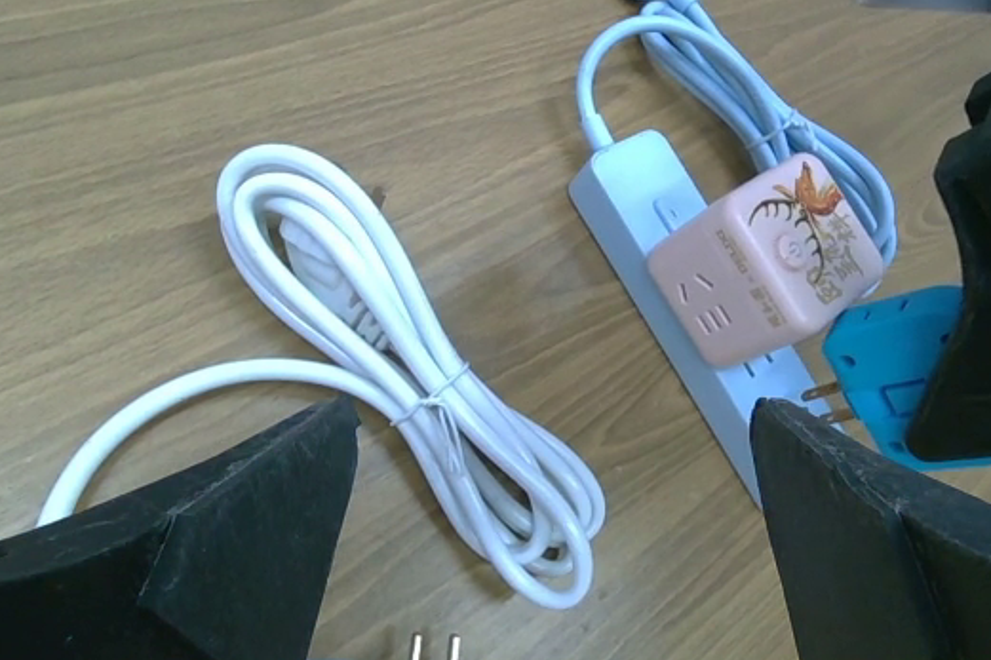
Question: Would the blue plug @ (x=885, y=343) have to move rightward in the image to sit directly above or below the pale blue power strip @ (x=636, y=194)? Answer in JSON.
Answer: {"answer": "no"}

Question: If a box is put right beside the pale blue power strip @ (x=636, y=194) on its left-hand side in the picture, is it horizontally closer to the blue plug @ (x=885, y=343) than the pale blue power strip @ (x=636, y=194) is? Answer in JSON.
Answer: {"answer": "no"}

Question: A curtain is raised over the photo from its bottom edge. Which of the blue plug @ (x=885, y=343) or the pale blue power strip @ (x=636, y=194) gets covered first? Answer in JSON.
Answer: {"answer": "the blue plug"}

